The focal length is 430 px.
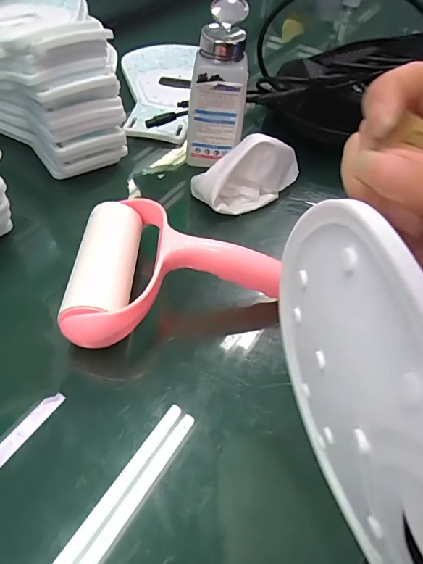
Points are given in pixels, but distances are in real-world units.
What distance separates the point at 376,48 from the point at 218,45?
0.279 m

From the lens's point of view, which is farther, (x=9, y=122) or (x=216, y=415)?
(x=9, y=122)

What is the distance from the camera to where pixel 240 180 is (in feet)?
1.335

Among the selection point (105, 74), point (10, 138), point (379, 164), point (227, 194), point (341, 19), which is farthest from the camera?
point (341, 19)

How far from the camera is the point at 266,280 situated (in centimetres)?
30.4

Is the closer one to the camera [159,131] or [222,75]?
[222,75]

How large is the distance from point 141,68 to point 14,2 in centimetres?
17.8

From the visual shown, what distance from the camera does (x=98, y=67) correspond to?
1.141ft

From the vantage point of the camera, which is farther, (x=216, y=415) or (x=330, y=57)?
(x=330, y=57)

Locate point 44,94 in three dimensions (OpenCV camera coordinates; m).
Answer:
(-0.135, -0.151, 0.329)

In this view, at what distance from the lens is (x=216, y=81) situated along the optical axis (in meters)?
0.360

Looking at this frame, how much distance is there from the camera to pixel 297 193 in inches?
16.67

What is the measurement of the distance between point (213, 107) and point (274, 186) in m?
0.095

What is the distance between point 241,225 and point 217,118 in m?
0.104

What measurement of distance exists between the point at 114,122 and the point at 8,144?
146 millimetres

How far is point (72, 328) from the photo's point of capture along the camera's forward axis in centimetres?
27.3

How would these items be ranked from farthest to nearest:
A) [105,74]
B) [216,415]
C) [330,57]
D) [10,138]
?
1. [330,57]
2. [10,138]
3. [105,74]
4. [216,415]

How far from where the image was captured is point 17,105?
15.77 inches

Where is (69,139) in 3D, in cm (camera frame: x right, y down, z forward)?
(-12.9, -13.0, 37.5)

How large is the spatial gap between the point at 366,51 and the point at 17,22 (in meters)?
0.411

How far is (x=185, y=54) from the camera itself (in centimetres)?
59.5

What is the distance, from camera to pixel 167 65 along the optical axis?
571 mm

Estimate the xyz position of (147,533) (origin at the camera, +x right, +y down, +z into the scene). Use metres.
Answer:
(-0.033, 0.127, 0.230)
